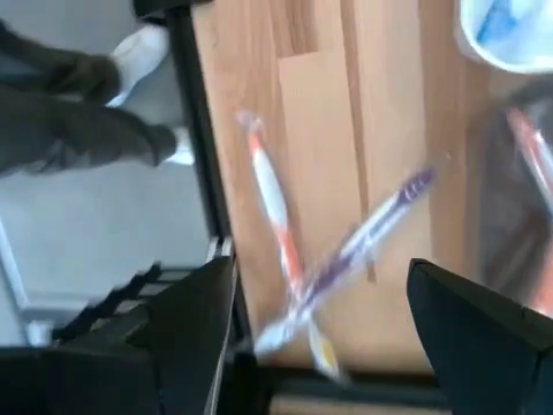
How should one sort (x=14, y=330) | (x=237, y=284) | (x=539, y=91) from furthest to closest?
(x=14, y=330)
(x=237, y=284)
(x=539, y=91)

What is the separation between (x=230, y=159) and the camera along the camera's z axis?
270 millimetres

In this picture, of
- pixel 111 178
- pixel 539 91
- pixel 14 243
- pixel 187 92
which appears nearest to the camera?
pixel 539 91

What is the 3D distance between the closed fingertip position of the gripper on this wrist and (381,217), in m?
0.149

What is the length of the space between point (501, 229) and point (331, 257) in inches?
4.35

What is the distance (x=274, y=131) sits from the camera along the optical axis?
10.01 inches

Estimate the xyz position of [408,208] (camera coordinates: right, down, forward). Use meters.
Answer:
(0.086, 0.000, 0.241)

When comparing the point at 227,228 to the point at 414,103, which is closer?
the point at 414,103

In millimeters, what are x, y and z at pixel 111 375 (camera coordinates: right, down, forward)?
(-21, 21, 46)

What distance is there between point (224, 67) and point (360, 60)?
0.090m

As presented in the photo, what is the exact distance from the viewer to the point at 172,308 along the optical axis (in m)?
0.072

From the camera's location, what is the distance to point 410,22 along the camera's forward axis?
0.695ft

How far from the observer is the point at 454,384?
8.1cm

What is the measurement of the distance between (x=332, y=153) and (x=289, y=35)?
79 mm

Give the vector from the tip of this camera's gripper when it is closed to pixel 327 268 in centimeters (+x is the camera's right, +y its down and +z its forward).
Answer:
(2.3, 2.4, 15.8)

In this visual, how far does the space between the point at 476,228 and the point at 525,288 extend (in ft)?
0.149

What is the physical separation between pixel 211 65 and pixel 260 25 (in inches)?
1.68

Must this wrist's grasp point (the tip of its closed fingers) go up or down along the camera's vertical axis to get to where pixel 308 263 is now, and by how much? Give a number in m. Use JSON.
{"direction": "down", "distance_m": 0.022}

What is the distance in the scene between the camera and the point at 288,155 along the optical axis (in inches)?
10.07

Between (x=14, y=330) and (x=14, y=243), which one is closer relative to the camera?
(x=14, y=243)

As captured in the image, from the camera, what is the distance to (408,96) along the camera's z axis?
223mm

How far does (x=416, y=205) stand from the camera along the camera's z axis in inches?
9.40

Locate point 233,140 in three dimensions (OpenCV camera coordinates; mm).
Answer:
(-30, -48, 265)

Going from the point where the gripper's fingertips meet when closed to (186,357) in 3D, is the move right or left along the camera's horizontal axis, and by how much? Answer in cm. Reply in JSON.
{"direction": "left", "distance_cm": 3.1}

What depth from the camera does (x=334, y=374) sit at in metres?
0.281

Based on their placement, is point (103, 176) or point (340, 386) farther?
point (103, 176)

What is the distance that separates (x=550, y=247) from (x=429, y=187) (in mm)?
72
